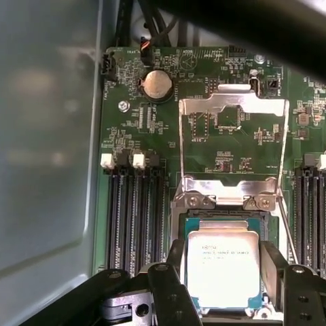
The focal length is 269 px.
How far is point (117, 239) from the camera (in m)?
0.176
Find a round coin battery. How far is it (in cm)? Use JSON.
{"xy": [157, 85], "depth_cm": 18.1}
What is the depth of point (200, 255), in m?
0.153
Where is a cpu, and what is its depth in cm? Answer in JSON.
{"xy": [223, 268], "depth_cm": 15.2}
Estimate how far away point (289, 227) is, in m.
0.173
